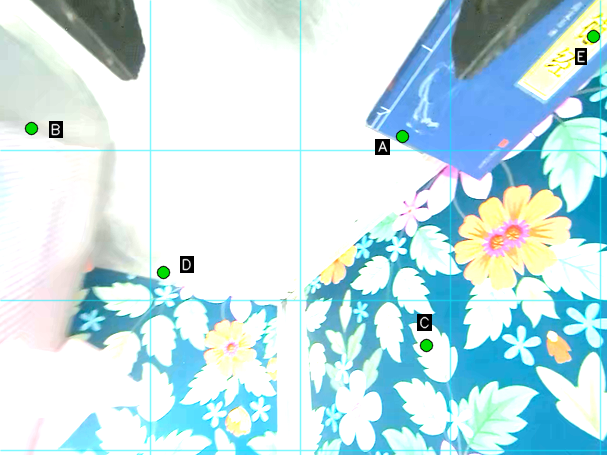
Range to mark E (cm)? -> Along the camera's viewing axis, mark E is 23.1 cm out.
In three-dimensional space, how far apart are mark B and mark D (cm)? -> Measured point to point, mark B and mark D are 28.5 cm apart.
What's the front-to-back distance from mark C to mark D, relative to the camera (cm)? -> In this image, mark D is behind mark C by roughly 10.2 cm.
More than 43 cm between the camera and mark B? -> Nope
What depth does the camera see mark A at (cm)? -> In this image, the depth of mark A is roughly 28.9 cm.
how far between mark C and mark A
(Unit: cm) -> A straight line from mark C to mark A would be 21.9 cm long.
